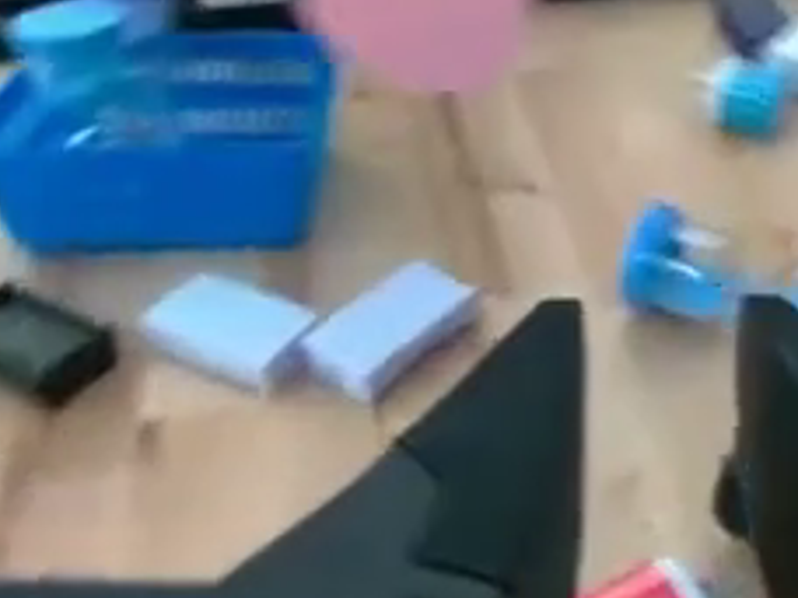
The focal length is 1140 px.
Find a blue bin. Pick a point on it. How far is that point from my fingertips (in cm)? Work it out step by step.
Where the fingertips would meet: at (668, 341), depth ≈ 11.0 cm
Blue bin: at (183, 173), depth ≈ 47.2 cm
Forward = object depth − fingertip depth = 47.2 − 11.0 = 36.2 cm
Right of the fingertips ≈ -16.8 cm
Down from the fingertips ≈ -0.7 cm
Total distance = √(forward² + right² + down²) = √(36.2² + (-16.8)² + (-0.7)²) = 39.9 cm
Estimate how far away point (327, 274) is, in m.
0.478
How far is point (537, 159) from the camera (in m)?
0.556
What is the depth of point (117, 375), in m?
0.427
